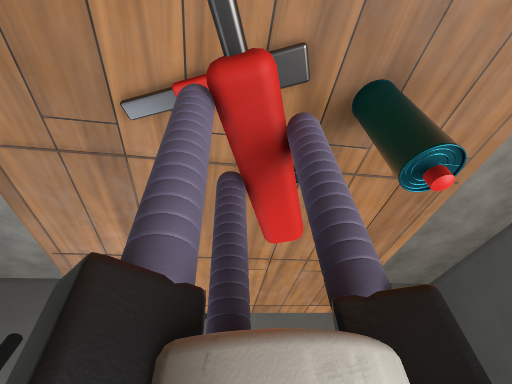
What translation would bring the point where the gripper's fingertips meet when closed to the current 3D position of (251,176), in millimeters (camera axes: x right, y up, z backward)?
(4, -23, 1)

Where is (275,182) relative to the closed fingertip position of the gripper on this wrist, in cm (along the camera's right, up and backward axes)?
(1.7, -2.6, -0.3)

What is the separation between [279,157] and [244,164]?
0.71 inches

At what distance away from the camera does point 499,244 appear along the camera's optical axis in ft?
6.746

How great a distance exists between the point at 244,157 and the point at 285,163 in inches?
0.86

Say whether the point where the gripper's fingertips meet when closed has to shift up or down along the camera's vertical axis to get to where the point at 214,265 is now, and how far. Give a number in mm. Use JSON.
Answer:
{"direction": "down", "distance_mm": 62}

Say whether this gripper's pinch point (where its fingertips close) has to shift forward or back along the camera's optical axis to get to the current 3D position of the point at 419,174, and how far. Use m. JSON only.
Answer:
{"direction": "forward", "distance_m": 0.107}

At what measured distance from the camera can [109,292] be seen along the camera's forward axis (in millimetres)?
41

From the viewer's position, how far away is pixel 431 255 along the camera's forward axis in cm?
226.9

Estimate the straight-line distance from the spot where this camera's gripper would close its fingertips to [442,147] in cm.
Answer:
19.0

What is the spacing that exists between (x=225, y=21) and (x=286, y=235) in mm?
128

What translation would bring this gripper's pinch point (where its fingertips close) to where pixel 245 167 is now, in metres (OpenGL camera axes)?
(0.001, -0.018, 0.005)

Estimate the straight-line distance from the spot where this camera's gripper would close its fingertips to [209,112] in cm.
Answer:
3.8

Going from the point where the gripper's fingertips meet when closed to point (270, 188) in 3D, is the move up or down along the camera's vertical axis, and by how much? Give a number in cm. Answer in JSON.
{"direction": "down", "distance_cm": 2.9}

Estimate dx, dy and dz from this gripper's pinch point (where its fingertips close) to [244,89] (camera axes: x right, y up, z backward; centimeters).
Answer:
(0.2, 1.0, 3.5)

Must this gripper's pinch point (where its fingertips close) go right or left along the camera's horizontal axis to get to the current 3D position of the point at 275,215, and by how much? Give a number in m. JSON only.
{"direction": "right", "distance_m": 0.019}

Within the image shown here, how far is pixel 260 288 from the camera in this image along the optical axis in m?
0.710

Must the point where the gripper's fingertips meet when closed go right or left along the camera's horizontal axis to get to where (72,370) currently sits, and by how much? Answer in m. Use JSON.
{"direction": "left", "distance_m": 0.017}

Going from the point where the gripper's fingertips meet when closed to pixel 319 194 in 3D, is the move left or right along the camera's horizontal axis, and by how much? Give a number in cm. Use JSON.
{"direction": "right", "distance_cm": 2.8}

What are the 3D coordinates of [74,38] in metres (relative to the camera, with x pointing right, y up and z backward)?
(-0.189, 0.159, -0.266)
